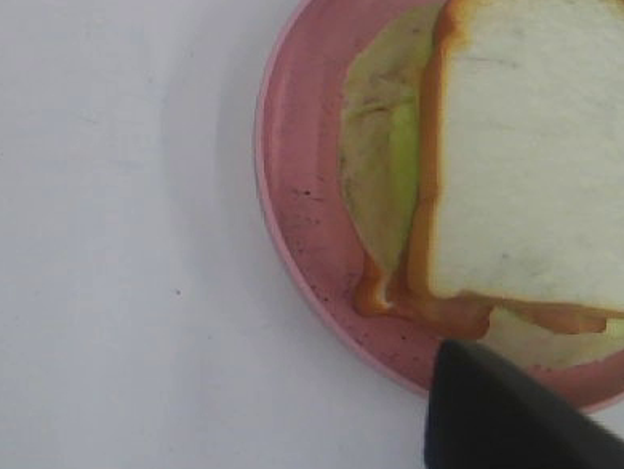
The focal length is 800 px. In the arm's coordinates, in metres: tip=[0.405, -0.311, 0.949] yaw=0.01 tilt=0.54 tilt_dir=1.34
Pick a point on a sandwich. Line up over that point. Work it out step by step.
Sandwich: pixel (546, 162)
Spot straight below the gripper: (108, 350)
Offset right in the picture ≈ 0.163 m
Offset up in the picture ≈ 0.072 m
Picture right, in the arm's axes = (cos(yaw), sin(yaw)) = (cos(0.01), sin(0.01)) = (1.000, 0.010)
Picture up, in the arm's axes = (-sin(yaw), cos(yaw)) = (-0.010, 1.000)
Move = offset right * picture right + offset up * picture up = 0.163 * (1.000, 0.010) + 0.072 * (-0.010, 1.000) = (0.162, 0.074) m
Target = tip + move = (0.405, -0.311) + (0.162, 0.074) = (0.567, -0.237) m
Length of the move = sqrt(0.162^2 + 0.074^2) = 0.178 m
Lined up to begin with (within 0.02 m)? 0.178 >= 0.02, so no
